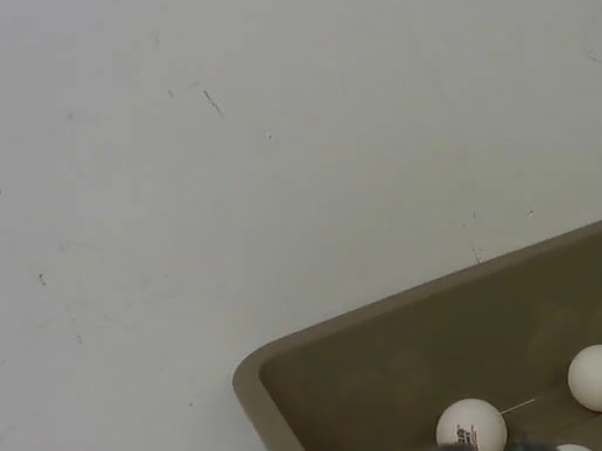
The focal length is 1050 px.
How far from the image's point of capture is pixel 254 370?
1.807 feet

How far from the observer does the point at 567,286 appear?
608 mm

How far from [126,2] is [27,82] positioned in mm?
56

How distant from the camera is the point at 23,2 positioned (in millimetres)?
485

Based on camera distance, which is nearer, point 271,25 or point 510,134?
point 271,25

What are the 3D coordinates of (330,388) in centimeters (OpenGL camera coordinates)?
(1.6, -8.9, -57.3)

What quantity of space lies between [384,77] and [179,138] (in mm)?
108

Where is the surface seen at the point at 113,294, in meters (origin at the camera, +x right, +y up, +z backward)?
(-0.091, -0.034, -0.544)

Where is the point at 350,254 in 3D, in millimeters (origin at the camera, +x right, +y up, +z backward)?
(27, -16, -573)

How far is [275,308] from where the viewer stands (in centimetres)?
57.1

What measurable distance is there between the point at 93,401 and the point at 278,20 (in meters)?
0.216

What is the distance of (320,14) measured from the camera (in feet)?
1.715

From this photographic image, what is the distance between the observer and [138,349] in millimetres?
558

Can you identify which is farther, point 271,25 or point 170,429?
point 170,429

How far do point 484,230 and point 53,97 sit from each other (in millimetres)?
241

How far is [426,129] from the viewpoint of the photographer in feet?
1.842

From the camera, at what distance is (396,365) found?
58.3 cm

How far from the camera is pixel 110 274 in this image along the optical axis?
539mm

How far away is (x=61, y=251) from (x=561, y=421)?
0.982 feet

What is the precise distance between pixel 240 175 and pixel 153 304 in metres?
0.080
